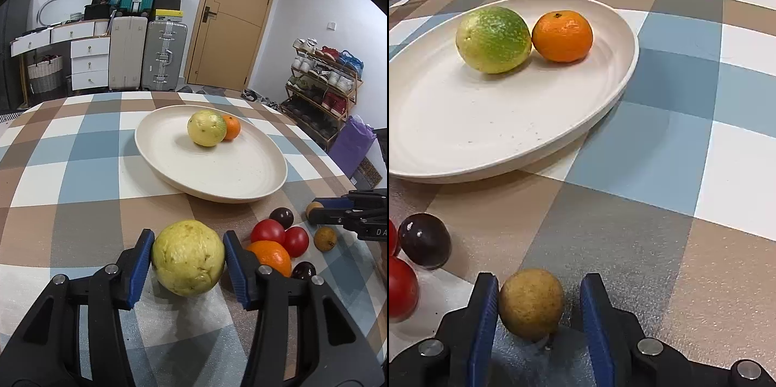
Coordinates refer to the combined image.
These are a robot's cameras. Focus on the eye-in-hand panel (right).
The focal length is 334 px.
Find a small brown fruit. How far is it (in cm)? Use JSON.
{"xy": [531, 302], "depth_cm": 11.1}
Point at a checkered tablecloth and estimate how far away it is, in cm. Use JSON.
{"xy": [739, 165], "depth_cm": 14.6}
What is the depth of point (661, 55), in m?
0.207
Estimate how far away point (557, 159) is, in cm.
17.5
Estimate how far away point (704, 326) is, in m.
0.112
